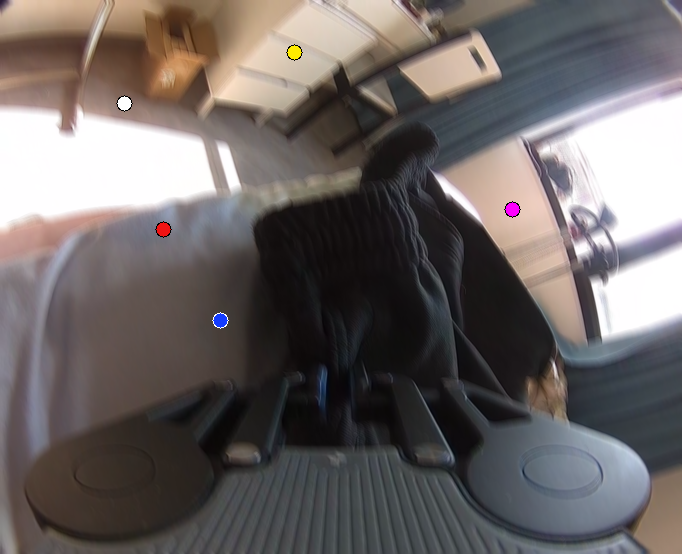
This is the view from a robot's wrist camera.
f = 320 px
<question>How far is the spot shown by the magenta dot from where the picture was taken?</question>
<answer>Close to 152.1cm.</answer>
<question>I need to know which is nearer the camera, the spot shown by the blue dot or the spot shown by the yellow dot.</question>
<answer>The nearer one is the spot shown by the blue dot.</answer>
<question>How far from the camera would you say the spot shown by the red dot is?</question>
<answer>Its depth is about 16.1cm.</answer>
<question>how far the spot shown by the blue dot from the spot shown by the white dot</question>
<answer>roughly 103.7cm</answer>
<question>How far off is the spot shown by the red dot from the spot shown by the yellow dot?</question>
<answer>I'd say 92.6cm.</answer>
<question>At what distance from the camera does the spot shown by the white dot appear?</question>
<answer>About 73.3cm from the camera.</answer>
